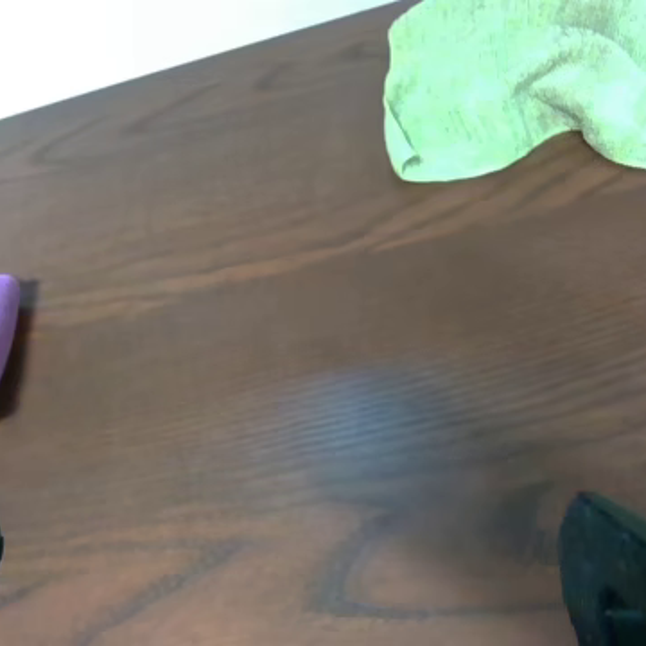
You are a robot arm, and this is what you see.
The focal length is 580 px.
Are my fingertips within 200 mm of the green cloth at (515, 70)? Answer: no
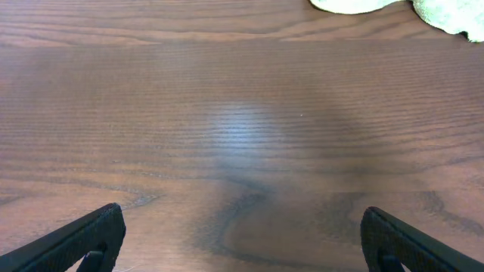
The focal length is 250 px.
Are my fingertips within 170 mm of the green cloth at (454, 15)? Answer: no
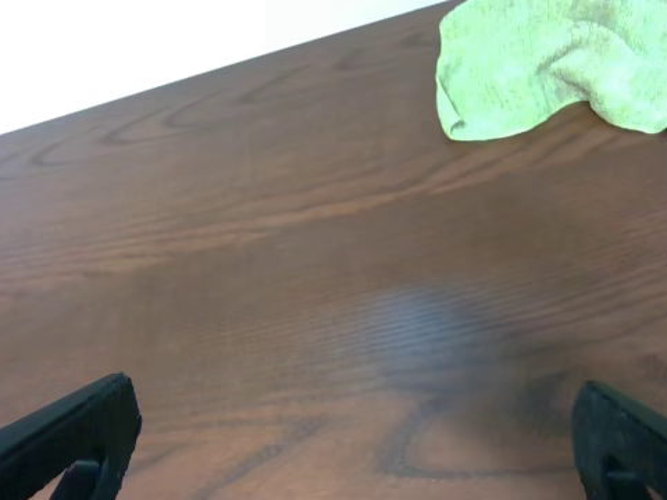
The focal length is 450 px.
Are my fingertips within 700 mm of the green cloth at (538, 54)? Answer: yes
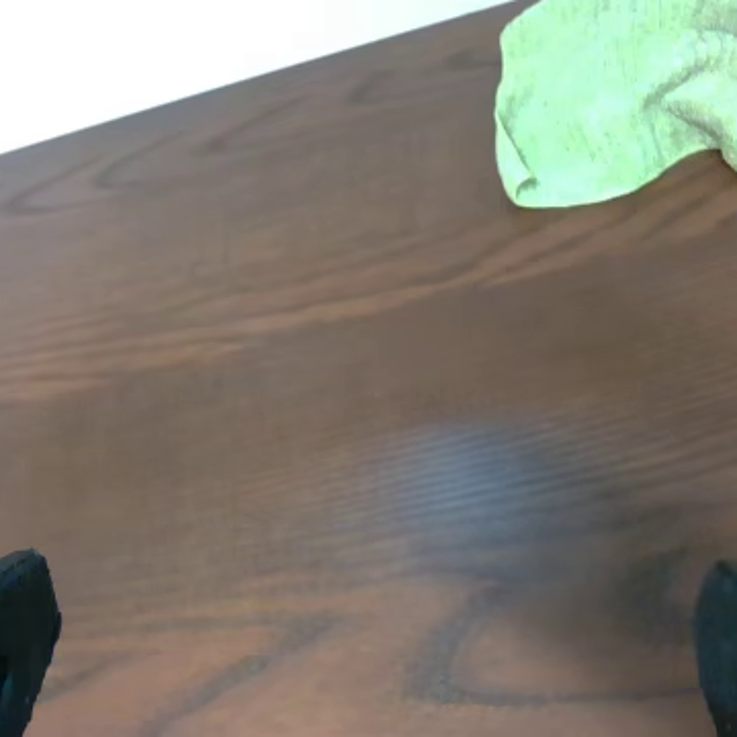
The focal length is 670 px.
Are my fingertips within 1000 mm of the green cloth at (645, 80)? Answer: yes
